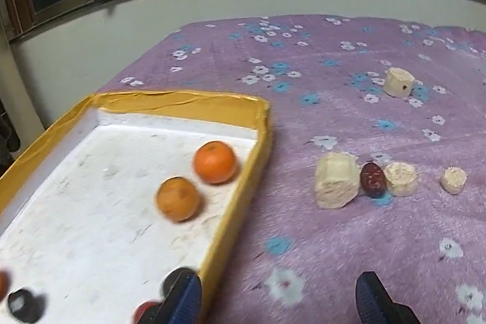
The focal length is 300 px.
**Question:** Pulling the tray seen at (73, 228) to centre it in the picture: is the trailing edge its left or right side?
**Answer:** left

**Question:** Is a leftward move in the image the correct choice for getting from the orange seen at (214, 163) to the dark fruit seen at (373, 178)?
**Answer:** no

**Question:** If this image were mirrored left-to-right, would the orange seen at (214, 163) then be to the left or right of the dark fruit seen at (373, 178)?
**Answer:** right

